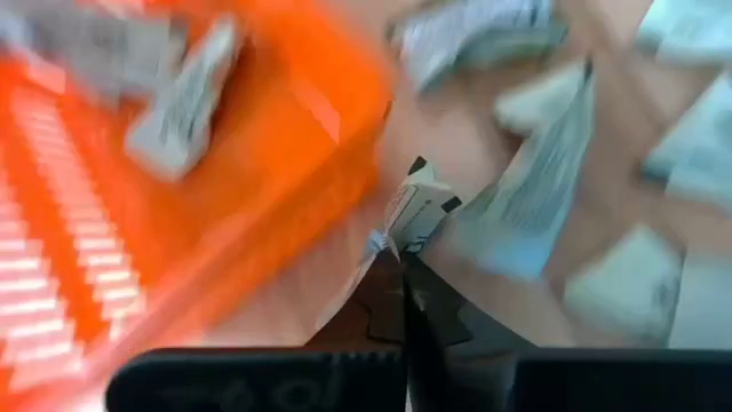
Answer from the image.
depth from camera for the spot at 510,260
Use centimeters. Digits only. 8.5
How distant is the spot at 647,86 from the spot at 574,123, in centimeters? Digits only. 1.7
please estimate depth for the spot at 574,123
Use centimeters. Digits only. 8.8
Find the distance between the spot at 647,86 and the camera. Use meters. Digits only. 0.084
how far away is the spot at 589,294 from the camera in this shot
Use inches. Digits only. 3.1
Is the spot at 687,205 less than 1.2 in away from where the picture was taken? no
